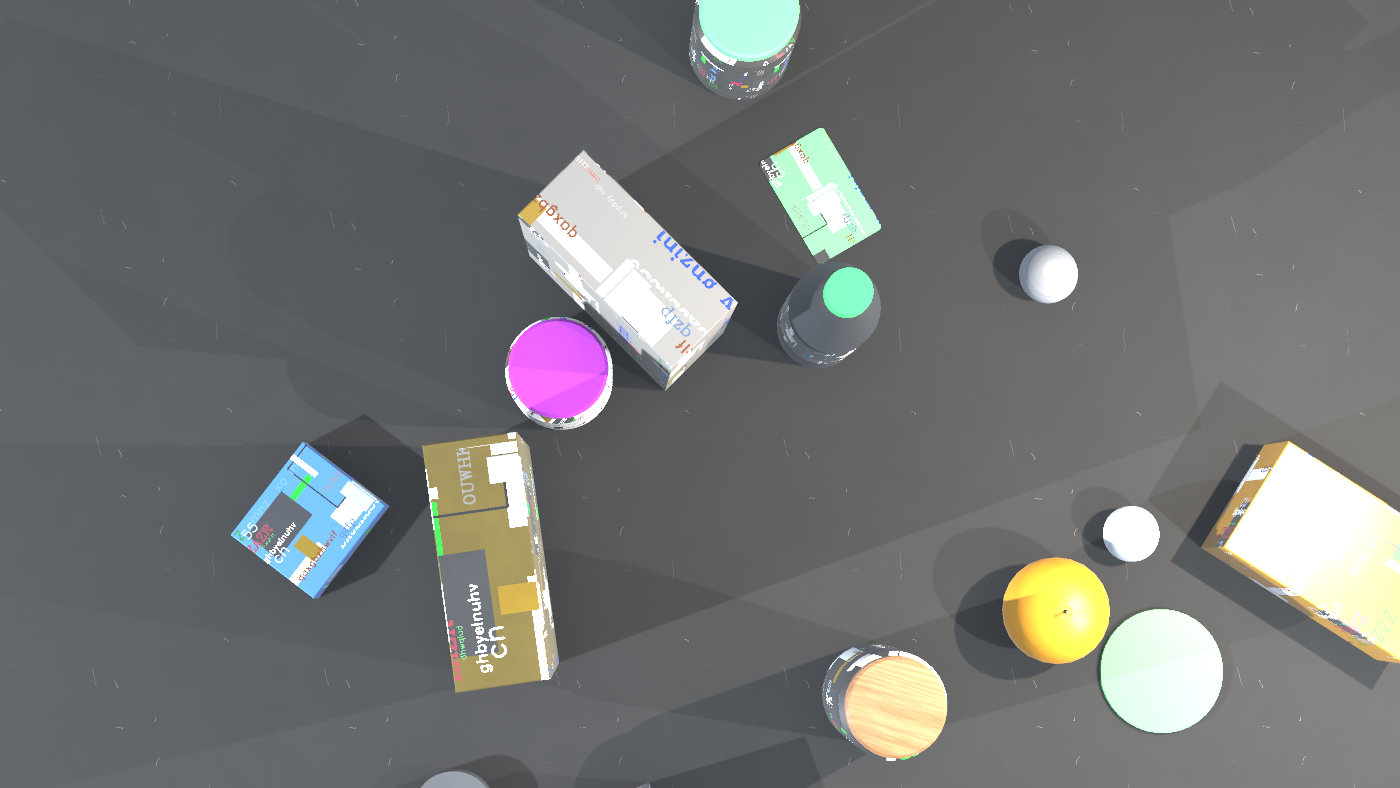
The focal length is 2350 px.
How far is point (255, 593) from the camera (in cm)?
167.1
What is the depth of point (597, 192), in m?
1.489
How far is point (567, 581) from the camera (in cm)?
167.9
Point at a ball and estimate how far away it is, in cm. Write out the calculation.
Pixel: (1131, 533)
Edges: (1103, 534), (1158, 534)
Span in pixels = 1158 - 1103 = 55 px
Real span ≈ 3.8 cm
Distance = focal length * real span / span in pixels = 2350 * 3.8 / 55 = 162.4 cm
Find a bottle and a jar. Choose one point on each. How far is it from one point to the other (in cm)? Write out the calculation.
Bottle: at (828, 314), depth ≈ 150.0 cm
Jar: at (885, 701), depth ≈ 152.9 cm
Offset across the image ≈ 25.4 cm
Depth offset = 152.9 - 150.0 = 2.9 cm
Distance = sqrt(offset across the image^2 + depth offset^2) = sqrt(25.4^2 + 2.9^2) = 25.6 cm
